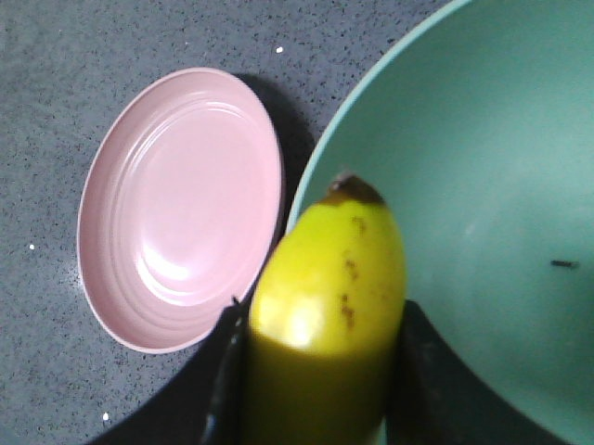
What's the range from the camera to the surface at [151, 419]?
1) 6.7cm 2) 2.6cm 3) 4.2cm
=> 1
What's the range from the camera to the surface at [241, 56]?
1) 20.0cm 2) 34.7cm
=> 2
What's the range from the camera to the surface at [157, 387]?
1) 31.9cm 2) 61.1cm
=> 1
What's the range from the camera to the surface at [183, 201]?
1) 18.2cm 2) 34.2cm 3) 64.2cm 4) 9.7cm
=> 2
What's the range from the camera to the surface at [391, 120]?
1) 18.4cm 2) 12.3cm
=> 1
